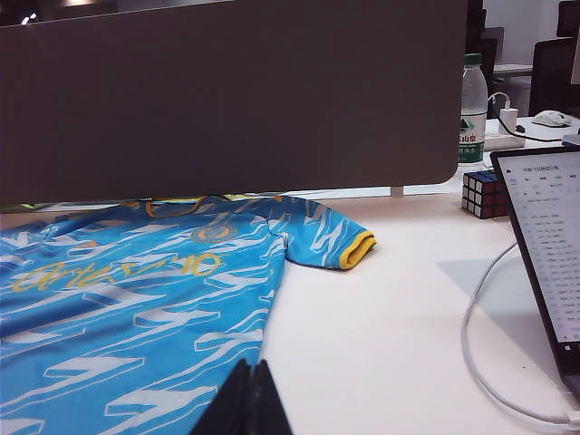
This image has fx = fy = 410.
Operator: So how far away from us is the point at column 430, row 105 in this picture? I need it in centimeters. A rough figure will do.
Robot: The camera sees the point at column 430, row 105 at a depth of 68 cm.
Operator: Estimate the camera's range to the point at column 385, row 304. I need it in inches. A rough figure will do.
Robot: The point at column 385, row 304 is at a depth of 17 in.
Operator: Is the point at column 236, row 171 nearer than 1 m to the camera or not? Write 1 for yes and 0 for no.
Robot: 1
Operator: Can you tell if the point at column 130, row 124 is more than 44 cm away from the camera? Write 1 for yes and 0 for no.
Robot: 1
